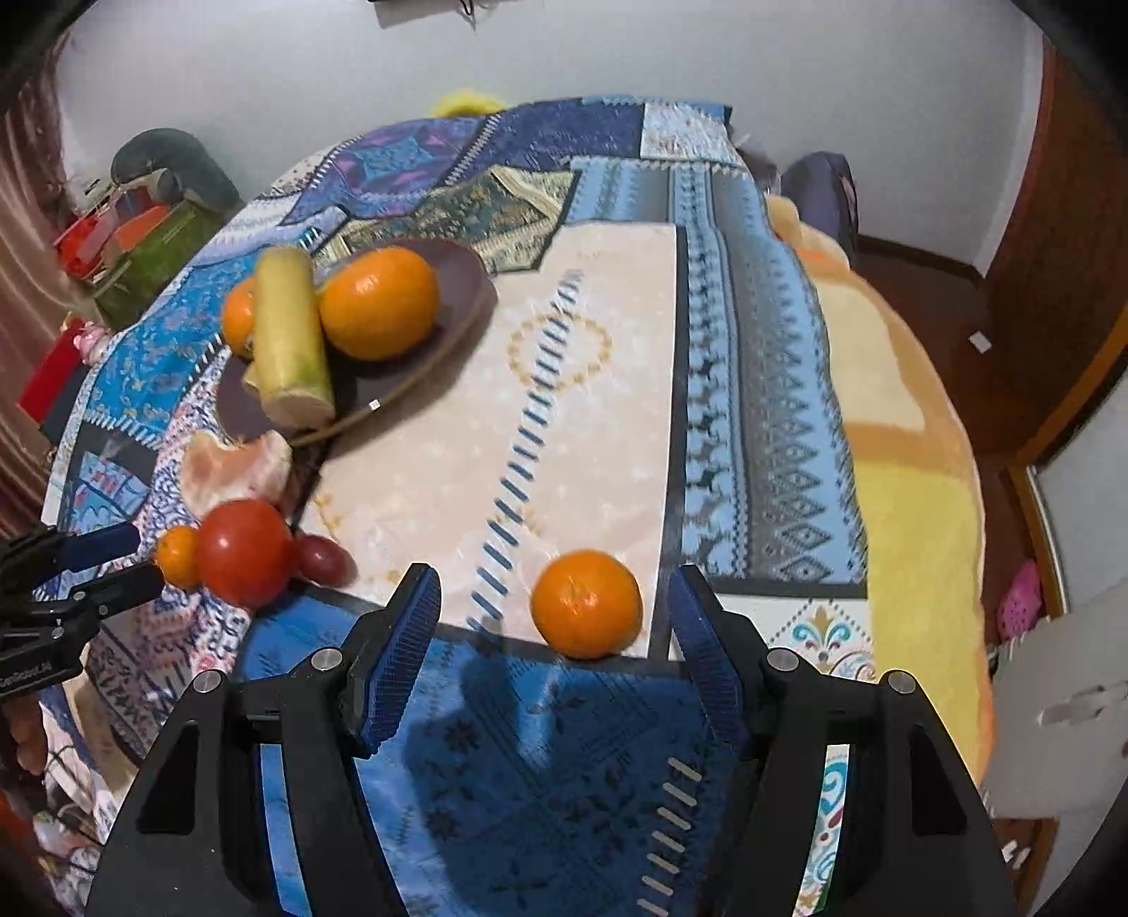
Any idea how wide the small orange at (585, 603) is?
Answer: About 1.4 in.
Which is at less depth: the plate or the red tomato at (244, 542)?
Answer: It's the red tomato.
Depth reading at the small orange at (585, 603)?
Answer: 5.2 in, roughly.
